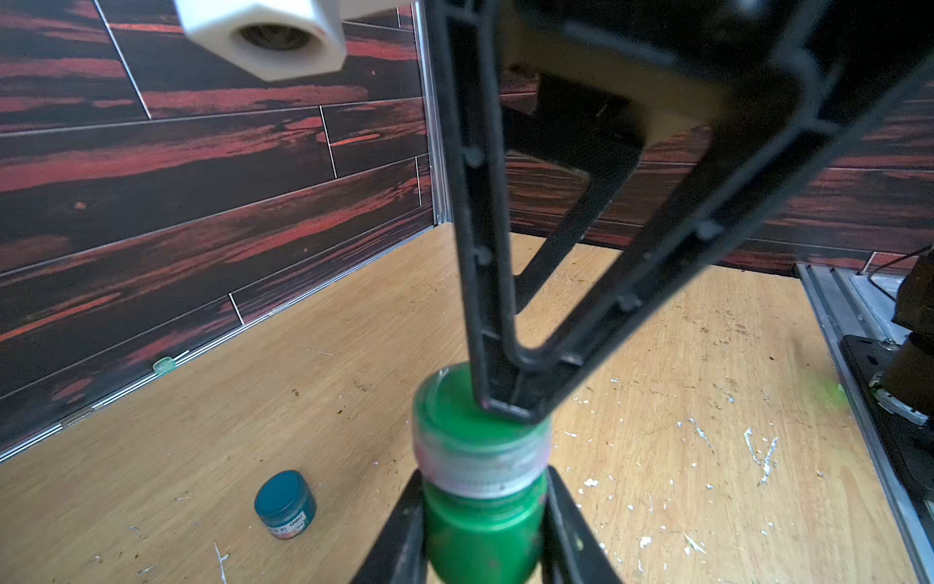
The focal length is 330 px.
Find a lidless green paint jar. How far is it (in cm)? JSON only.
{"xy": [481, 455], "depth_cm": 6.4}
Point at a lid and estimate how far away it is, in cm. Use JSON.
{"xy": [283, 487], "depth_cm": 24.2}
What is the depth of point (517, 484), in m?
0.068
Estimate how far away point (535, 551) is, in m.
0.077
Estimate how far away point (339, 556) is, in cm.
23.5
